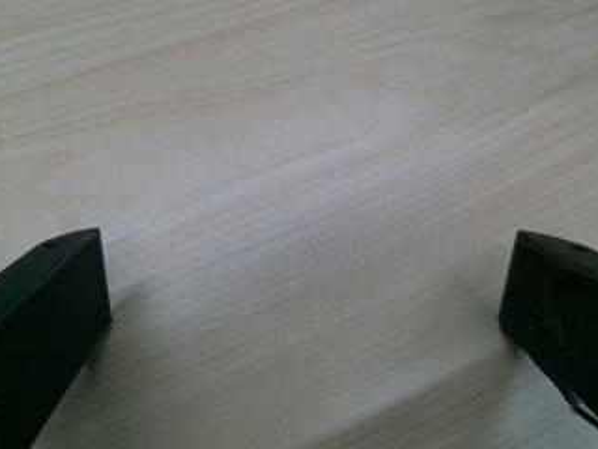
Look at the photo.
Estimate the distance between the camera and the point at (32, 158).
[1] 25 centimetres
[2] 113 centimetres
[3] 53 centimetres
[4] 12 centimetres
[4] 12 centimetres
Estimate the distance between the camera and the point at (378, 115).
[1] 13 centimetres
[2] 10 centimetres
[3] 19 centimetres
[1] 13 centimetres
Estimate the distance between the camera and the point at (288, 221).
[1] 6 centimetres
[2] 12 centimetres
[2] 12 centimetres
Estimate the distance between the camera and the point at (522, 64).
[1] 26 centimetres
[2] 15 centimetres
[2] 15 centimetres
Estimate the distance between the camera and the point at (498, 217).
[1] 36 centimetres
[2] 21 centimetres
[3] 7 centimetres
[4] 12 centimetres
[4] 12 centimetres
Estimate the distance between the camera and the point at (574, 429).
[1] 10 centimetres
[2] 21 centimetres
[1] 10 centimetres
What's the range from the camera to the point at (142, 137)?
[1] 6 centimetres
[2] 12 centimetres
[2] 12 centimetres
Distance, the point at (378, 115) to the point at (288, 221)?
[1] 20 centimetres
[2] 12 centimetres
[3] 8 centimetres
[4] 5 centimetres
[4] 5 centimetres
